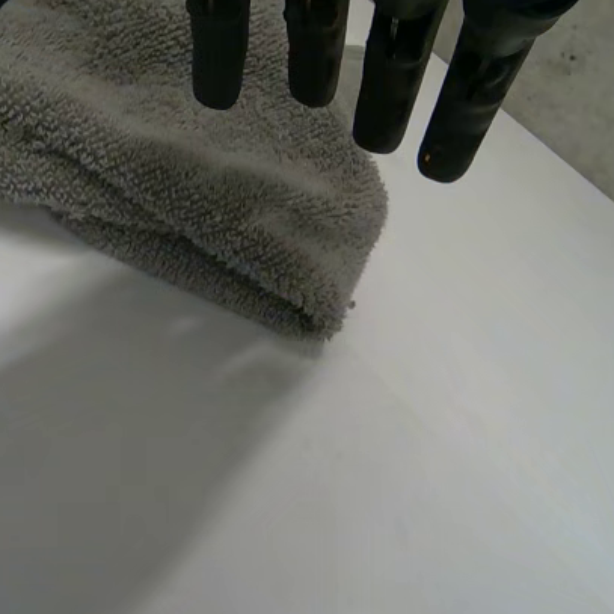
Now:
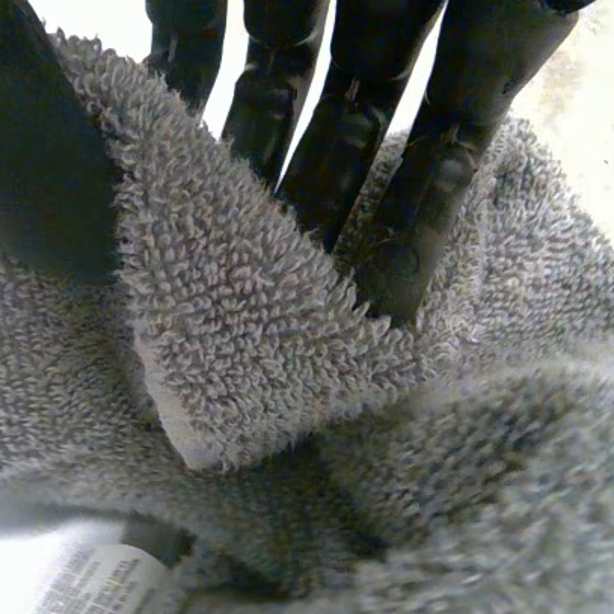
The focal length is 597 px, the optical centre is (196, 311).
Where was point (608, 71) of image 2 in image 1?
out of view
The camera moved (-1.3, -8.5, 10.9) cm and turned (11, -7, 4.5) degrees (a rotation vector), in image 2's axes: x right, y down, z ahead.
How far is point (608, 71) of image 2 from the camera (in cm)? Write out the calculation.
Match in image 1: out of view, so can't triangulate
Estimated depth: about 53.4 cm
